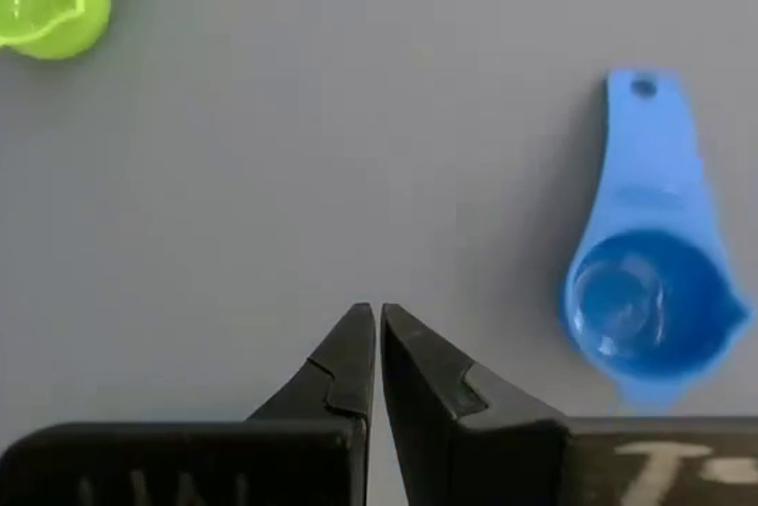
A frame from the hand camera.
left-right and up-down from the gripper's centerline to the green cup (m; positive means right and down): [-0.143, -0.079]
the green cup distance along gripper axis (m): 0.132
